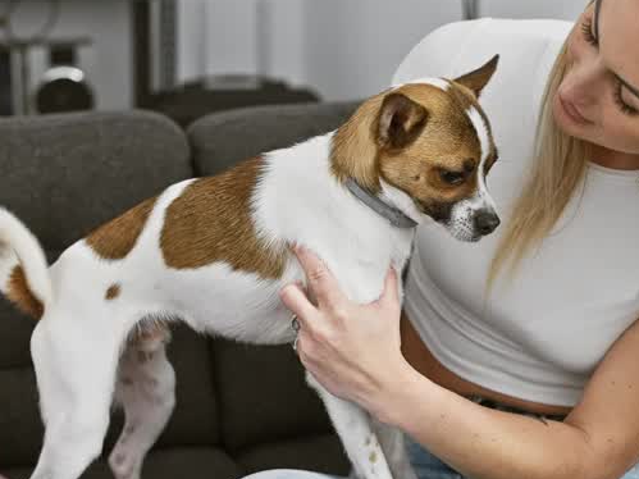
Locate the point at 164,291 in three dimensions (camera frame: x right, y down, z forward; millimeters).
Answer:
(-169, 57, 1600)

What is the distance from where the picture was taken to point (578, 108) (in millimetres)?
1417

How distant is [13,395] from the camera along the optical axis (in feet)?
6.47

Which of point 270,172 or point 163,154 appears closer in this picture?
point 270,172

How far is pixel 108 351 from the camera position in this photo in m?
1.60

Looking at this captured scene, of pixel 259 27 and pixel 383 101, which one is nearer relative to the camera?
pixel 383 101

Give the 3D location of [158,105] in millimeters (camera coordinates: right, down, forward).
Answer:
(-440, -367, 4005)

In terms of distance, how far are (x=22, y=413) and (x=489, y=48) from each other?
811mm

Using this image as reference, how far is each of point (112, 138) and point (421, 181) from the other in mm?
706

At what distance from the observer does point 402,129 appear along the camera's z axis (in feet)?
4.74

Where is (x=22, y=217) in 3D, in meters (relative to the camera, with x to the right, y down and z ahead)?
(-0.40, -0.03, 1.99)

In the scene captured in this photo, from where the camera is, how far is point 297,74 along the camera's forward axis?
4.78 metres

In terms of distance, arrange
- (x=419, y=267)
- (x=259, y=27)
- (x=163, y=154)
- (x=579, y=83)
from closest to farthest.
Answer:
(x=579, y=83)
(x=419, y=267)
(x=163, y=154)
(x=259, y=27)

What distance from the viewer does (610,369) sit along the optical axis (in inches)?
59.6

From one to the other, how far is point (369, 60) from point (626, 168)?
2700 mm

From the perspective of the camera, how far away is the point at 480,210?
4.82 feet

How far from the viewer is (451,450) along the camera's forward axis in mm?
1454

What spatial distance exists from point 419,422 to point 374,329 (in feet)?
0.34

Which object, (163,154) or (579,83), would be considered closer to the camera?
(579,83)

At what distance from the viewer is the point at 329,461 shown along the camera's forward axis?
6.69 ft

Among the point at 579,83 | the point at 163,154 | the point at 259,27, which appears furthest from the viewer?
the point at 259,27

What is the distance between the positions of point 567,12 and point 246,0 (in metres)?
1.85

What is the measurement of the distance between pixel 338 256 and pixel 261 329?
5.8 inches
